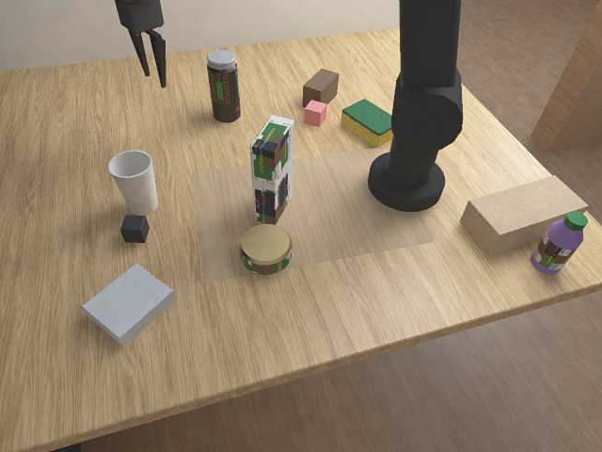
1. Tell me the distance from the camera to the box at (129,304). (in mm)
652
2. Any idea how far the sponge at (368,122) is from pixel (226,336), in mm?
536
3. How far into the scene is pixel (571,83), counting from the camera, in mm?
1769
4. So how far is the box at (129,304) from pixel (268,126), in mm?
338
